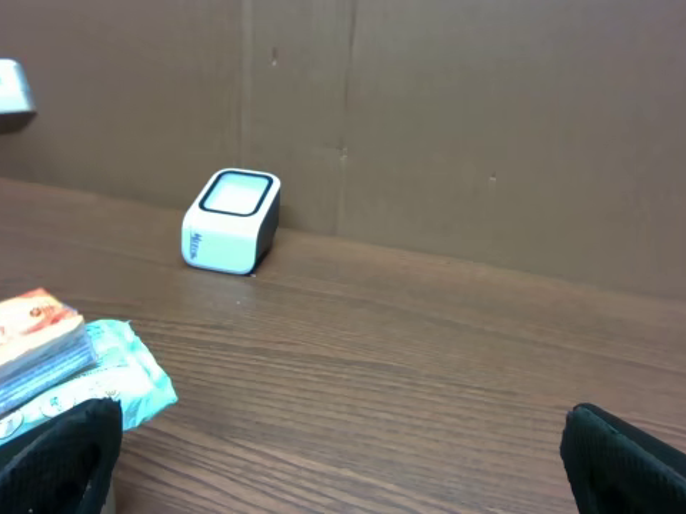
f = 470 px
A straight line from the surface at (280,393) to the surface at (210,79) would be 17 inches long.
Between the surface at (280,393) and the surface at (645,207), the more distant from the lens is the surface at (645,207).
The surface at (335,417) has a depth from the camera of 14 inches.
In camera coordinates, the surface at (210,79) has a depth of 24 inches.
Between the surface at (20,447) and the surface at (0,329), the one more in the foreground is the surface at (20,447).
